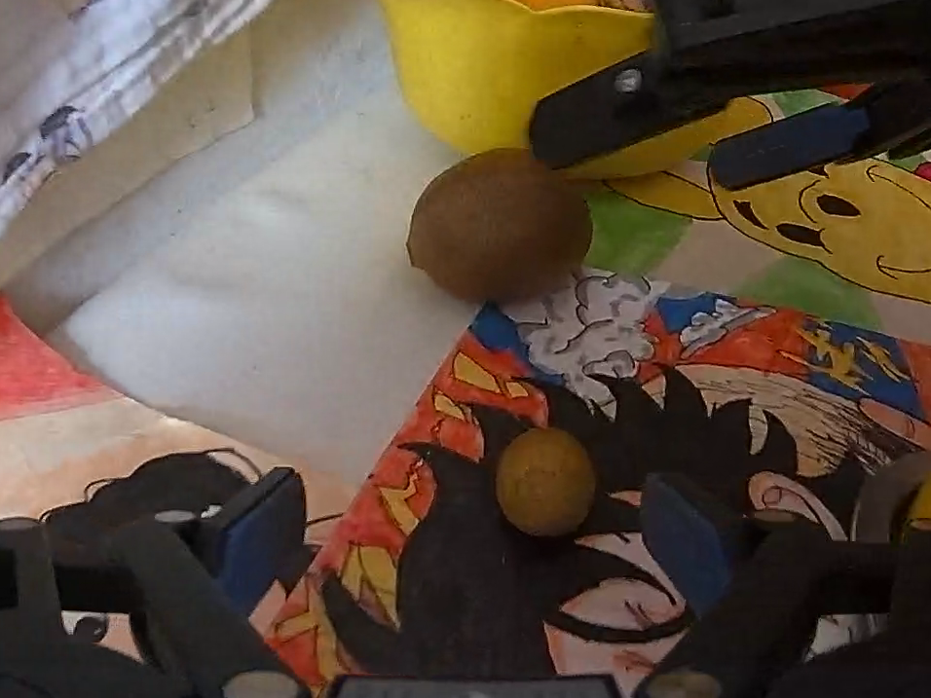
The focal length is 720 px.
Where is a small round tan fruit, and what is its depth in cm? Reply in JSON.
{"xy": [544, 480], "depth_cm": 17.3}
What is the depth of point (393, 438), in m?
0.208
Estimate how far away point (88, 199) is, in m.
0.245
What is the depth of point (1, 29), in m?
0.171
